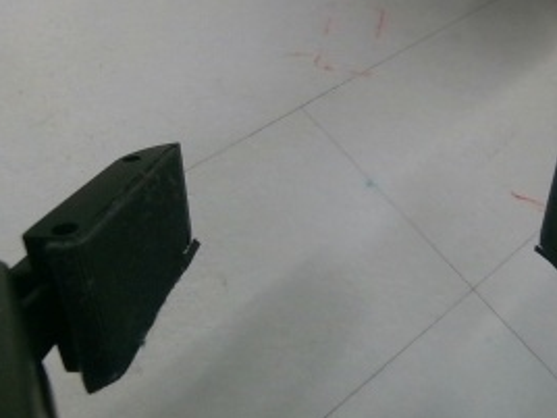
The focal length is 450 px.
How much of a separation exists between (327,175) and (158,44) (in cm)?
9.4

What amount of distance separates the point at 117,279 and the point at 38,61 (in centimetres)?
15.1

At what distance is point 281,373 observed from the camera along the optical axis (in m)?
0.129

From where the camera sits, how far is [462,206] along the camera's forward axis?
0.152 meters

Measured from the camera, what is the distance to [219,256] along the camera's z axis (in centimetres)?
14.8

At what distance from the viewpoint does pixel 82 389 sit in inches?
5.14

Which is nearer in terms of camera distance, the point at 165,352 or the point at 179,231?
the point at 179,231

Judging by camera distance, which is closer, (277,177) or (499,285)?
(499,285)

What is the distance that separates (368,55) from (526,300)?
11.6 cm

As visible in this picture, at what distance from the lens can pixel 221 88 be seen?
0.182 m

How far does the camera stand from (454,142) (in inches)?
6.51

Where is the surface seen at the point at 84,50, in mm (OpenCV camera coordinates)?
(-78, -64, 194)

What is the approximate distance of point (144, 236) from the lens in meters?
0.085

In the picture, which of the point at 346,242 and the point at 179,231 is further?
the point at 346,242

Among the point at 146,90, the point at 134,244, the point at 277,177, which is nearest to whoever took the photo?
the point at 134,244

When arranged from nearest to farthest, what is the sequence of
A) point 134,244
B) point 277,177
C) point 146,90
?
point 134,244, point 277,177, point 146,90

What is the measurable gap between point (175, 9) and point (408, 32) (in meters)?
0.103

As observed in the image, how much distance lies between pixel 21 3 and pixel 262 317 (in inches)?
6.92

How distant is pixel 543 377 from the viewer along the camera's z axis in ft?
0.404

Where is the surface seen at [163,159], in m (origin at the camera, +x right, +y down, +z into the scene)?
(-0.022, -0.010, 0.093)

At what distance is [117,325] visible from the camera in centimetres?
7.7

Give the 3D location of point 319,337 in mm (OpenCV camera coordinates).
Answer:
(12, 38, 133)

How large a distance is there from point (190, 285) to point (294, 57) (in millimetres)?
104
